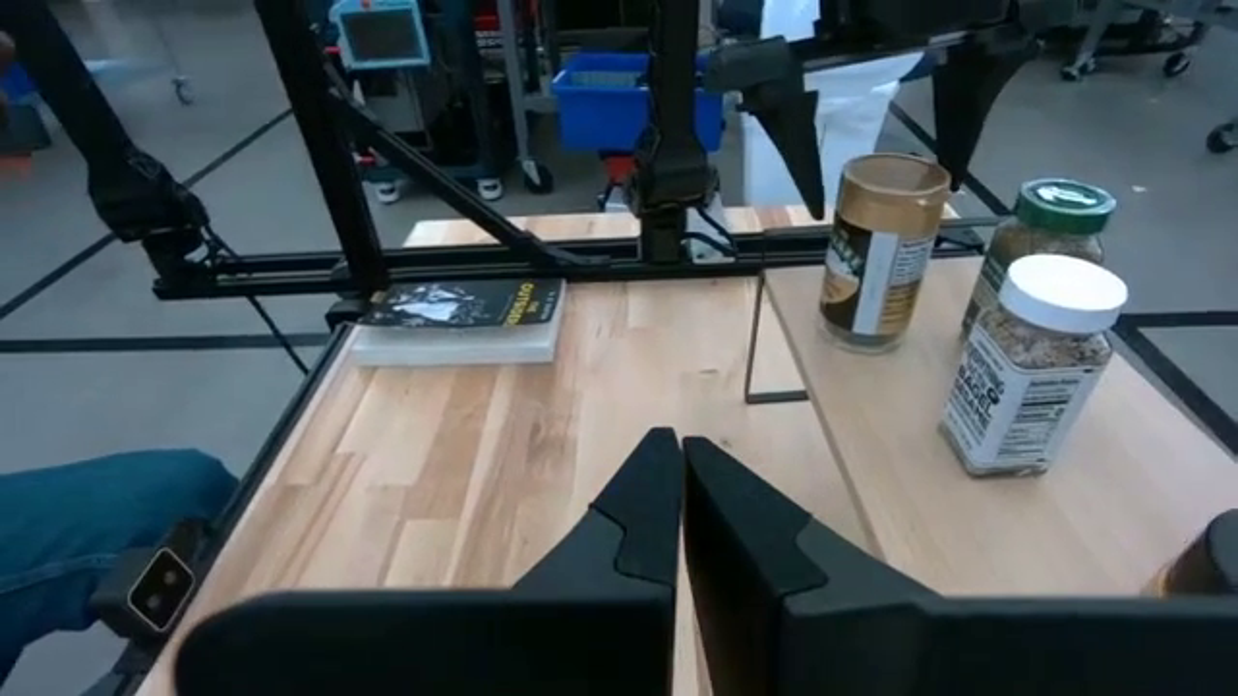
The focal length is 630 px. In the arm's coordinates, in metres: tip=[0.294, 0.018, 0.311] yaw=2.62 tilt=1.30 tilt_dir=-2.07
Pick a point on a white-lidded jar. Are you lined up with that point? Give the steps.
White-lidded jar: pixel (1024, 358)
Going straight down, the gripper lands: below the image
Error right in the image: about 0.159 m
Error up in the image: about 0.143 m
Image right, in the arm's axes = (cos(yaw), sin(yaw)) = (cos(2.62), sin(2.62)) = (-0.867, 0.498)
Image up, in the arm's axes = (-sin(yaw), cos(yaw)) = (-0.498, -0.867)
Move = error right * image right + error up * image up = 0.159 * (-0.867, 0.498) + 0.143 * (-0.498, -0.867) = (-0.209, -0.045) m
Goal = tip + move = (0.294, 0.018) + (-0.209, -0.045) = (0.085, -0.027) m
Length of the move = sqrt((-0.209)^2 + (-0.045)^2) = 0.214 m
Lined up (within 0.02 m)? 0.214 >= 0.02, so no
